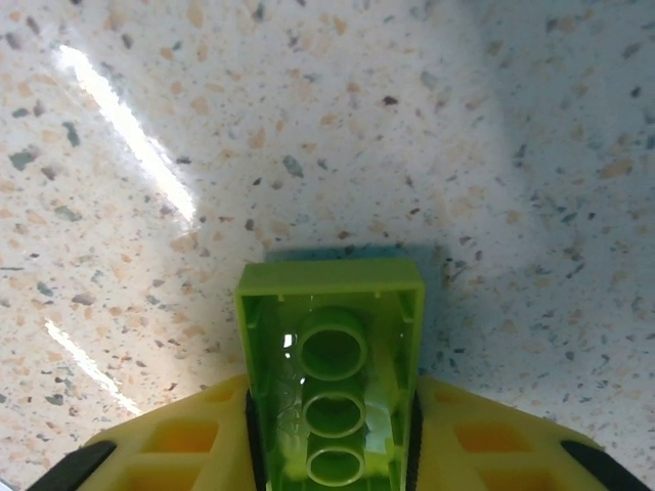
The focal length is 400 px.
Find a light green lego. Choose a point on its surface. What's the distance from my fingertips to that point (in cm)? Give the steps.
Where the fingertips would meet: pixel (335, 398), depth ~ 9.3 cm
Light green lego: pixel (331, 327), depth ~ 7.3 cm
Forward = object depth - fingertip depth = 7.3 - 9.3 = -2.0 cm
Right of the fingertips ~ -0.1 cm
Down from the fingertips ~ -2.0 cm
Distance = sqrt(forward**2 + right**2 + down**2) = sqrt((-2.0)**2 + (-0.1)**2 + (-2.0)**2) = 2.8 cm
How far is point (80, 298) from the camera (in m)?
0.082
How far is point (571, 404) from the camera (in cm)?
9.9
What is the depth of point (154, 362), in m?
0.090
